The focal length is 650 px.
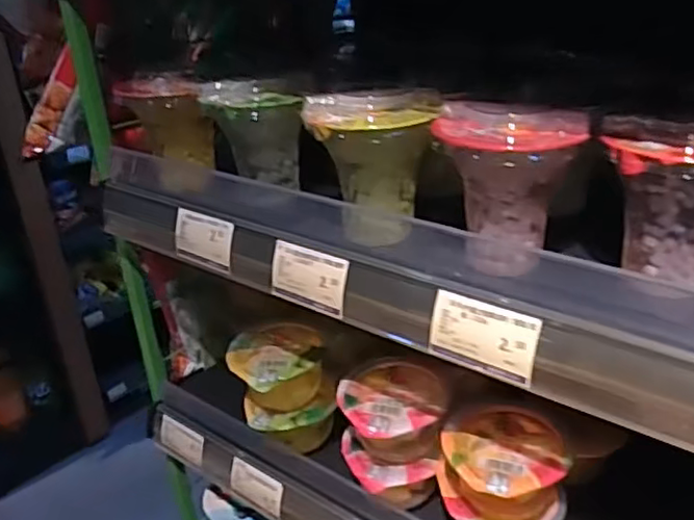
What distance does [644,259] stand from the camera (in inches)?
14.03

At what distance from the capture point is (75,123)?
2.122ft

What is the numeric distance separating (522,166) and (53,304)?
7.424 ft

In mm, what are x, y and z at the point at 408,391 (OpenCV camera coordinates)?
(49, 105, 512)

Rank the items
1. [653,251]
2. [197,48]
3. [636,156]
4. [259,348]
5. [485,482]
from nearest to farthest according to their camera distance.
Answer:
[636,156] → [653,251] → [485,482] → [259,348] → [197,48]

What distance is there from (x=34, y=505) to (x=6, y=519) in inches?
3.37

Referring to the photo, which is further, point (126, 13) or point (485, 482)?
point (126, 13)

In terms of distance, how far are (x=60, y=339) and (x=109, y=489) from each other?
55.1 cm

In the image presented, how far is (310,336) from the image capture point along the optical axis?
1.935 feet

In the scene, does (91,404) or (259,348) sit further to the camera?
(91,404)

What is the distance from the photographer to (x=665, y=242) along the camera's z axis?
1.114 ft

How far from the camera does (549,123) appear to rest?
13.62 inches

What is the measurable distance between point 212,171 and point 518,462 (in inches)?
13.32

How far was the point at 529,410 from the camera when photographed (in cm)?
47.8

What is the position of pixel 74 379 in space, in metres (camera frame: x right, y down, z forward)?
(-0.984, 0.431, 2.400)

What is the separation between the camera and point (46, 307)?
2301 millimetres

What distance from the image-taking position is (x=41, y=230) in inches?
86.91

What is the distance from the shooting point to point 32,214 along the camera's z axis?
7.101ft

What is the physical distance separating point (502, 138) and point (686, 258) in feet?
0.390

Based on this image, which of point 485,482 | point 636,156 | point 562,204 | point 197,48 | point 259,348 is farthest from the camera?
point 197,48

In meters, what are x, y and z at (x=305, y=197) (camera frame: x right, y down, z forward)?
(-0.031, -0.048, 0.493)

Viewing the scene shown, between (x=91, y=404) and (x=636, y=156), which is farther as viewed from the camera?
(x=91, y=404)

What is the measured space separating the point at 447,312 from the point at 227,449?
0.355 metres
